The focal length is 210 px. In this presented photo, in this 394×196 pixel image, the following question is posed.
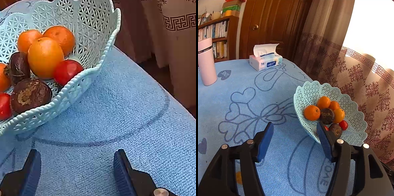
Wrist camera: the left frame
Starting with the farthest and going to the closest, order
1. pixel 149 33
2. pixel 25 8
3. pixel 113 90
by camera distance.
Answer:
pixel 149 33
pixel 25 8
pixel 113 90

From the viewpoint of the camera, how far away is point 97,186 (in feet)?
0.395

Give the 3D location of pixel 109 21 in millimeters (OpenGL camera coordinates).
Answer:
(13, 74, -189)

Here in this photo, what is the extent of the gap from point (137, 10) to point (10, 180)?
0.964 meters

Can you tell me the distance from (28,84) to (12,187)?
0.380 ft

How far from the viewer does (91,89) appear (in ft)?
0.612

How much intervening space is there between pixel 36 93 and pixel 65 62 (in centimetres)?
3.9

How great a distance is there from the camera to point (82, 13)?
0.764 ft

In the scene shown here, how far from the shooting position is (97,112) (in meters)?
0.166

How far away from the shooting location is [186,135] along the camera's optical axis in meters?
0.126

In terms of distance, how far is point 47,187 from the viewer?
0.428ft

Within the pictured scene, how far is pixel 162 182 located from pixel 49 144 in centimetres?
9.2

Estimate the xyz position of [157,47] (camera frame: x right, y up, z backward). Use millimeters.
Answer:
(300, 249, -972)

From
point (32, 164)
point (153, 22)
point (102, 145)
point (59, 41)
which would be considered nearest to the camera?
point (32, 164)

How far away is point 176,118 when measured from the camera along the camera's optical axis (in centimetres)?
13.9

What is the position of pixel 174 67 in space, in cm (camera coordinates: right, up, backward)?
(28.1, 11.1, -71.2)

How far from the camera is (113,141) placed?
14.1 centimetres

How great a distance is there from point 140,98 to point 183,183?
7.6cm

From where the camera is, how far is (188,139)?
0.405ft

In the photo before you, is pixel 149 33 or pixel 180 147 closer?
pixel 180 147

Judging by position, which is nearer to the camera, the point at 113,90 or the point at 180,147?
the point at 180,147

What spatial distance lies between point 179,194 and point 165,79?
95.7 cm

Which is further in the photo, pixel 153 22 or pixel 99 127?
pixel 153 22
